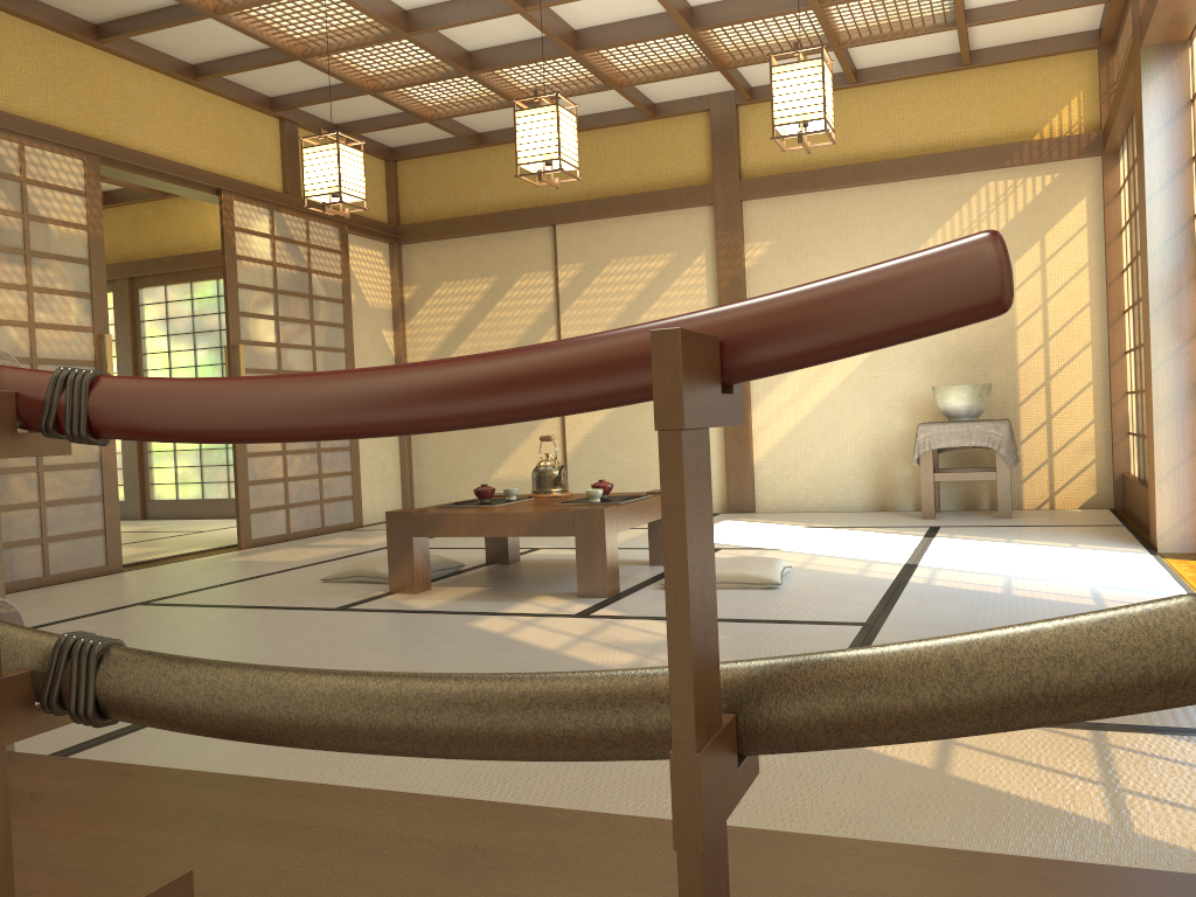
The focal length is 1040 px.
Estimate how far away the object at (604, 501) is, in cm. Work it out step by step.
Opposite edges: (557, 502), (651, 496)
True size ≈ 41.2 cm
Apparent size = √((651 - 557)² + (502 - 496)²) = 94 px
Depth = focal length × true size / apparent size = 1040 × 41.2 / 94 = 455.8 cm
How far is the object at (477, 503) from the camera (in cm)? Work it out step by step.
Opposite edges: (436, 505), (533, 498)
True size ≈ 44.4 cm
Apparent size = √((533 - 436)² + (505 - 498)²) = 97 px
Depth = focal length × true size / apparent size = 1040 × 44.4 / 97 = 476.0 cm
